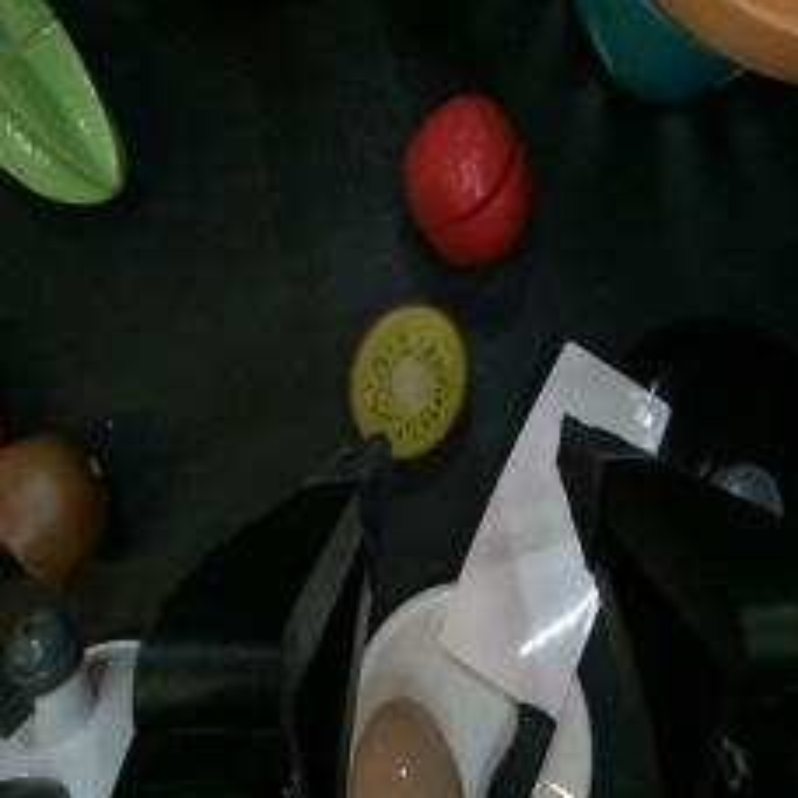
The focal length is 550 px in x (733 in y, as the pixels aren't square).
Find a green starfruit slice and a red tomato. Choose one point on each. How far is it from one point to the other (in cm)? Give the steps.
Green starfruit slice: pixel (64, 99), depth ≈ 25.3 cm
Red tomato: pixel (467, 173), depth ≈ 24.0 cm
Gap across the image ≈ 18.9 cm
Depth gap = 25.3 - 24.0 = 1.3 cm
Straight-line distance = √(gap across the image² + depth gap²) = √(18.9² + 1.3²) = 18.9 cm
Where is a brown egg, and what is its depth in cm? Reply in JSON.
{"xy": [407, 782], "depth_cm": 21.3}
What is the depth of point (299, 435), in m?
0.275
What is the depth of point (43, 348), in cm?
28.0
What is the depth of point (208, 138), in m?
0.287
